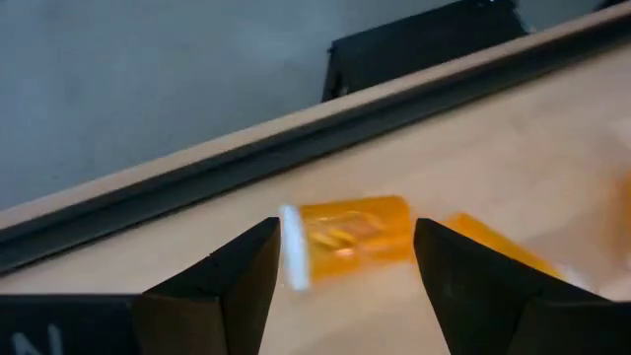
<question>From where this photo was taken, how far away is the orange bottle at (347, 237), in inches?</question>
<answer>6.1</answer>
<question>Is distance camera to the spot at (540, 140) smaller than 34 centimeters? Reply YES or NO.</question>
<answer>YES</answer>
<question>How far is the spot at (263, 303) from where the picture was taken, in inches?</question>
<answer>3.5</answer>
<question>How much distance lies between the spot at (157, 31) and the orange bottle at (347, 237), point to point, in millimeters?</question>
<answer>816</answer>
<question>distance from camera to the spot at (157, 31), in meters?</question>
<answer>0.755</answer>
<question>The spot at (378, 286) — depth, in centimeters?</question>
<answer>18.9</answer>
